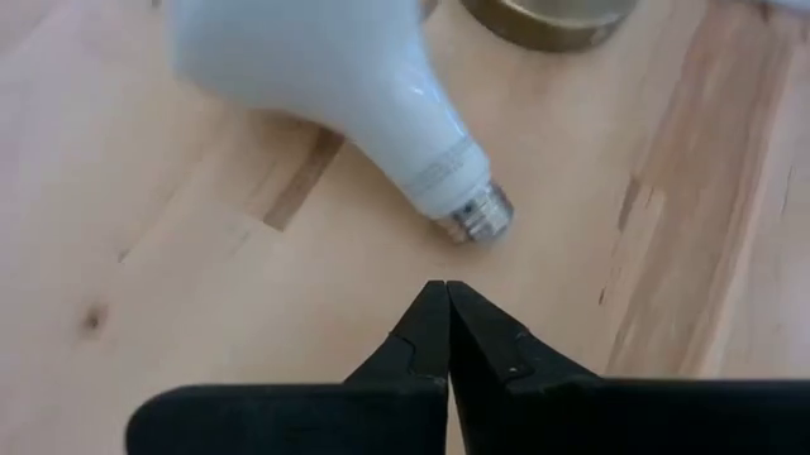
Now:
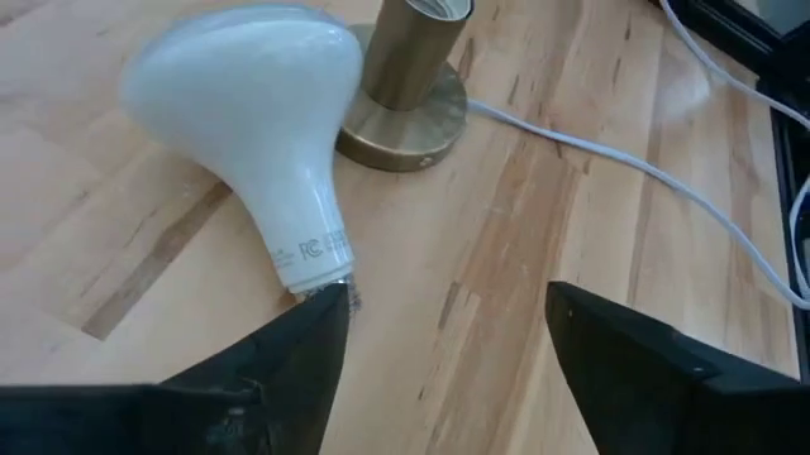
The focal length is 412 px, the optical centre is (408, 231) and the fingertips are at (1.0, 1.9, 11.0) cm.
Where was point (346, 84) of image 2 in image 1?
out of view
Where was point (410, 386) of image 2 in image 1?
[590, 291]
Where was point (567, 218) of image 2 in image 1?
[777, 98]
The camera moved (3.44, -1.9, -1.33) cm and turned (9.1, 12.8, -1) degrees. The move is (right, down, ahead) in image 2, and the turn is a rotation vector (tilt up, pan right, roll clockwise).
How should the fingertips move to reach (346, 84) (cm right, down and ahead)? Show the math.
Match in image 1: out of view, so can't triangulate
Estimated depth ≈ 15.8 cm
Right of the camera = (x - centre x) × depth / focal length = (346 - 408) × 15.8 / 412 = -2.4 cm
Down from the camera = (y - centre y) × depth / focal length = (84 - 231) × 15.8 / 412 = -5.6 cm
Offset = (right, down, depth) - fingertips = (-2.4, -5.6, 15.8) - (1.0, 1.9, 11.0) = (-3.4, -7.5, 4.8) cm
Between the fingers? no
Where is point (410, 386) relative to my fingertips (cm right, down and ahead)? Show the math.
Match in image 1: (590, 291)
Lens distortion: small
Without the rotation = (590, 291) rotated by (-9.1, -12.8, 1) degrees = (491, 356)
Shift in x = 491 - 410 = 81 px
Pixels from centre = 491 - 408 = 83 px
Depth = (focal length × move right - pixels from centre × move ahead) / shift = (412 × 3.44 - 83 × (-1.33)) / 81 = (1417.28 - (-110.39)) / 81 = 1527.67 / 81 = 18.9 cm
Right of the camera = (x - centre x) × depth / focal length = (410 - 408) × 18.9 / 412 = 0.1 cm
Down from the camera = (y - centre y) × depth / focal length = (386 - 231) × 18.9 / 412 = 7.1 cm
Offset = (right, down, depth) - fingertips = (0.1, 7.1, 18.9) - (1.0, 1.9, 11.0) = (-0.9, 5.2, 7.9) cm
Between the fingers? no
